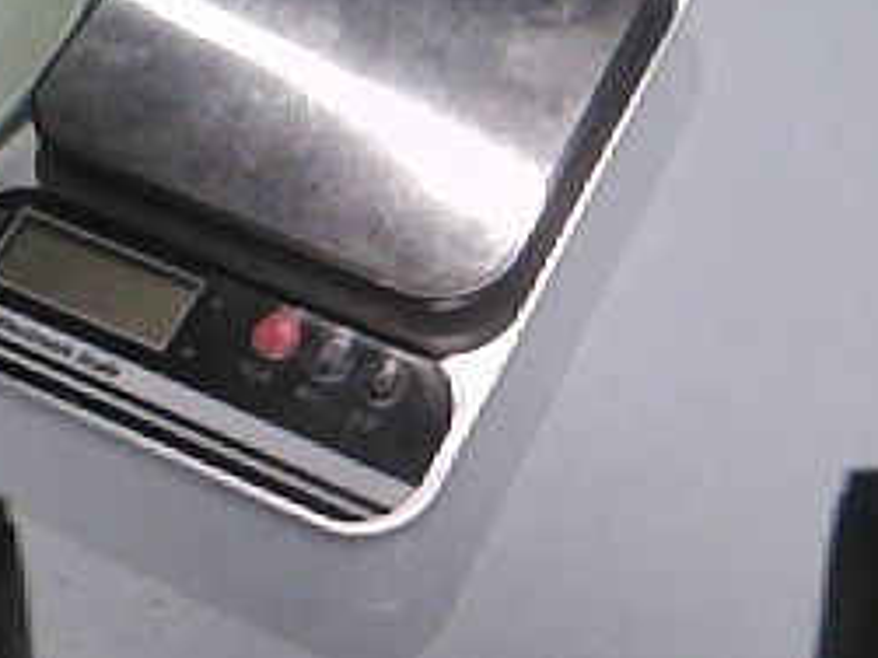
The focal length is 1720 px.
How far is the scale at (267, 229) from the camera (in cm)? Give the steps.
True span ≈ 13.9 cm
Edges: (85, 21), (553, 258)
Apparent span = √((553 − 85)² + (258 − 21)²) = 525 px
Depth = focal length × true span / apparent span = 1720 × 13.9 / 525 = 45.5 cm
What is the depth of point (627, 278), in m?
0.442
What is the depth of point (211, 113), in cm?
43.5
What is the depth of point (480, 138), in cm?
42.5
